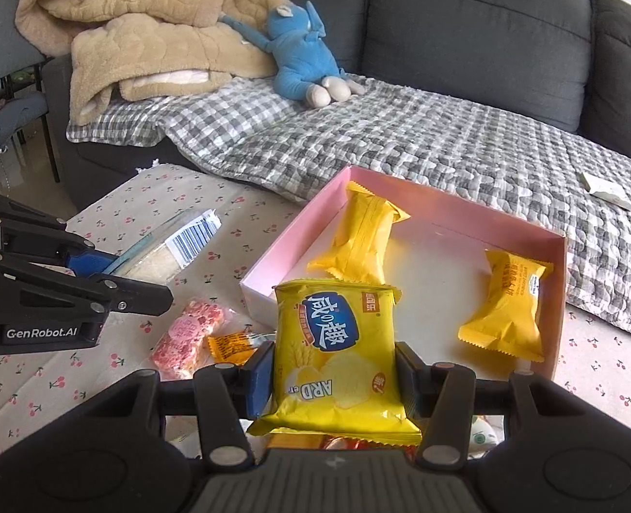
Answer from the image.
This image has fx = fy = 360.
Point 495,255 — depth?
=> 30.7 centimetres
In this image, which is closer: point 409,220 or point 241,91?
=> Point 409,220
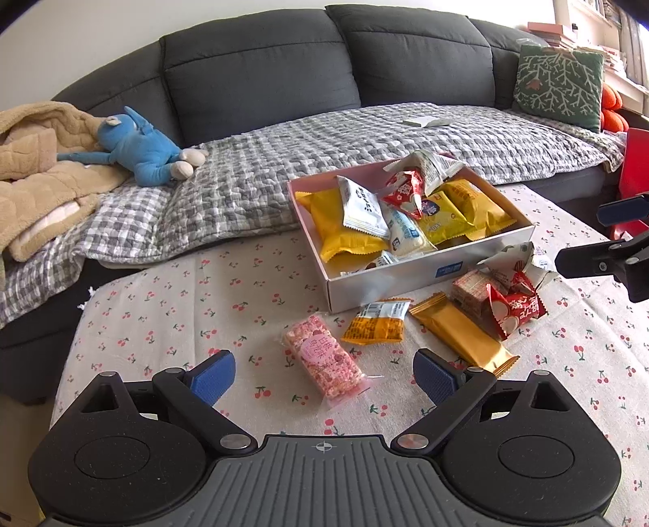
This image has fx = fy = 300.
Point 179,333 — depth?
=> 29.3 centimetres
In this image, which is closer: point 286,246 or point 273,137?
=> Point 286,246
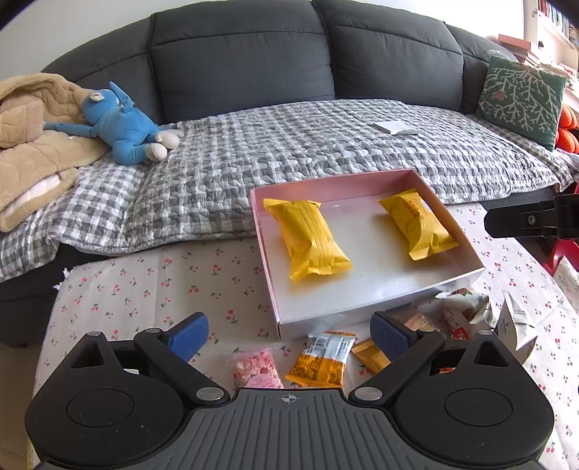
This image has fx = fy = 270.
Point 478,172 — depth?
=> 44.0 centimetres
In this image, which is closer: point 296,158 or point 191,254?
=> Point 191,254
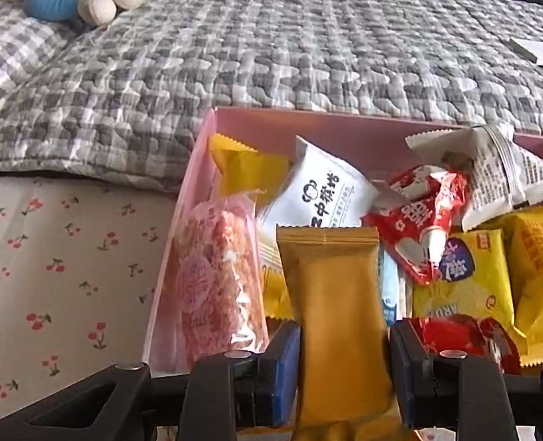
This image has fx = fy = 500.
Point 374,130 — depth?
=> 32.6 centimetres
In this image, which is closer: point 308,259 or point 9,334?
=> Point 308,259
